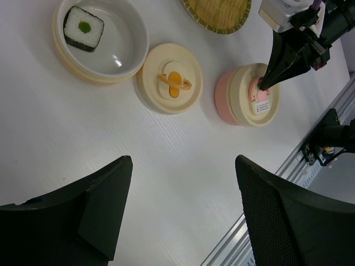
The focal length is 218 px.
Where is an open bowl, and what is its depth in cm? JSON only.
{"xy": [128, 52], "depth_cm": 31.7}
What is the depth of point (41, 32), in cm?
27.3
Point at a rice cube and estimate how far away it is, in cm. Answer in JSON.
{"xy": [82, 27], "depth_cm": 26.5}
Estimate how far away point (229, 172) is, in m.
0.453
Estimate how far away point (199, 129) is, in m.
0.408
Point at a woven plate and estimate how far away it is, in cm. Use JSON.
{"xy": [216, 12], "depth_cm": 40.4}
